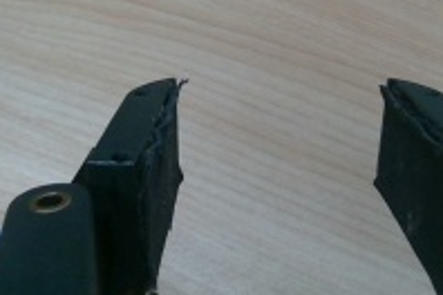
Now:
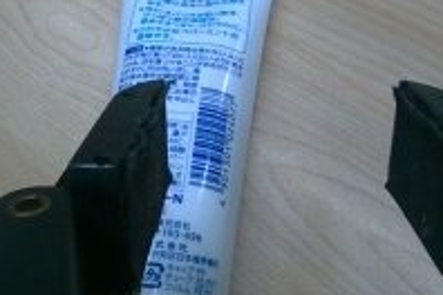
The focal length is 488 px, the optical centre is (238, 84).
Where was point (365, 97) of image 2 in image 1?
hidden
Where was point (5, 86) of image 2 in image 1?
out of view
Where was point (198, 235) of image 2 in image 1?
out of view
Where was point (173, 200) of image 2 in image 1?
out of view
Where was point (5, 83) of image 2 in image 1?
out of view
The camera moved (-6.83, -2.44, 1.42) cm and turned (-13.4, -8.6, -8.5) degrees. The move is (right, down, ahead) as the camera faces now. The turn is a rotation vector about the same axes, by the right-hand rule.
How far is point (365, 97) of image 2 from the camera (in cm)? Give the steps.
In image 1: hidden, so can't triangulate
Depth by eye ≈ 17.6 cm
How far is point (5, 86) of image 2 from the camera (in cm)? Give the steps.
In image 1: out of view, so can't triangulate
Depth by eye ≈ 18.2 cm
